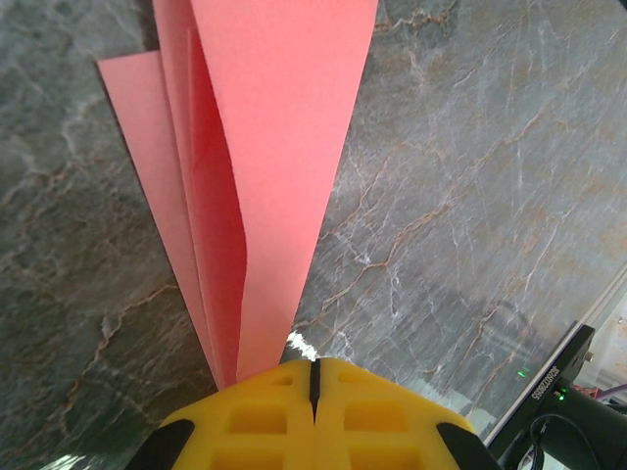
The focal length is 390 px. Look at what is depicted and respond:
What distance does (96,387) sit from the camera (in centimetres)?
6.6

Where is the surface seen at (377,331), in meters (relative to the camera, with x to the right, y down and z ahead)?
(0.022, 0.030, 0.122)

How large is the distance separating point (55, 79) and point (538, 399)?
0.39 metres

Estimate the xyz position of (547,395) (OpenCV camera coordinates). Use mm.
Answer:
(207, 139, 332)

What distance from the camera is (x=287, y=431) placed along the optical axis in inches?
2.38

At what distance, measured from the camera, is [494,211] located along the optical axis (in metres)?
0.15

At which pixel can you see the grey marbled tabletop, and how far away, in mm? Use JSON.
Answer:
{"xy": [471, 197], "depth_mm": 131}

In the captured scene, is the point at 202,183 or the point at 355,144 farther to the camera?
the point at 355,144

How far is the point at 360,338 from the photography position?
0.380ft

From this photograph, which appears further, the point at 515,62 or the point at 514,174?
the point at 514,174

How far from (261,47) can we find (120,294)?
0.05m

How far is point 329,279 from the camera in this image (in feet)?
0.32

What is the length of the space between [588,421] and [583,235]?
16.8 cm

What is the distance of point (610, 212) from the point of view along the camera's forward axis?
286 mm

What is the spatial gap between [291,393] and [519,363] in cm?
24.9

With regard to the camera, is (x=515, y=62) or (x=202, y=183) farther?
(x=515, y=62)

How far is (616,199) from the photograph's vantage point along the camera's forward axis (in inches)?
11.12

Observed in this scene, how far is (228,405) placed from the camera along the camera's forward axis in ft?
0.23
